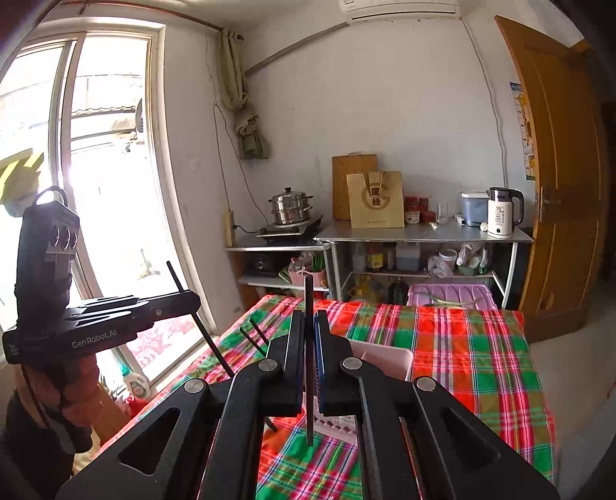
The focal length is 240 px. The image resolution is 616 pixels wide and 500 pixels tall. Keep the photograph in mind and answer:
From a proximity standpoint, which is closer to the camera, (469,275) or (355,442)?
(355,442)

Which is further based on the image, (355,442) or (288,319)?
(288,319)

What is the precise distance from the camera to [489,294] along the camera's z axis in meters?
1.085

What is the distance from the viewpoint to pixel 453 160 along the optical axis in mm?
1201

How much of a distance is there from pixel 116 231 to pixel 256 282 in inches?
91.74

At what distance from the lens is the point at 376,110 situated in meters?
1.291

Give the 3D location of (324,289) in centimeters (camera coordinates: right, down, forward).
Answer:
(10.8, 18.4, 138.4)

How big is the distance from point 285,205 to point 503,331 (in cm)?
130.8

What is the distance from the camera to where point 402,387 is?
6.7 cm

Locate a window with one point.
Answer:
[96,173]

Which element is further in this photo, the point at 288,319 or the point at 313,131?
the point at 313,131

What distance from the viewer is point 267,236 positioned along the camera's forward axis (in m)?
1.410

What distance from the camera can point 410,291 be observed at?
4.449 ft

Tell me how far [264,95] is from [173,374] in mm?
2089

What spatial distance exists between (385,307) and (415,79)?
146.6cm

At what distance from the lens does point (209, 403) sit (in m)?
0.064

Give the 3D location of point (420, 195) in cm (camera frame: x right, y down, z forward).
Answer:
(74.6, -41.0, 137.5)

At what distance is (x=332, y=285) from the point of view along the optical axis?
4.506 ft
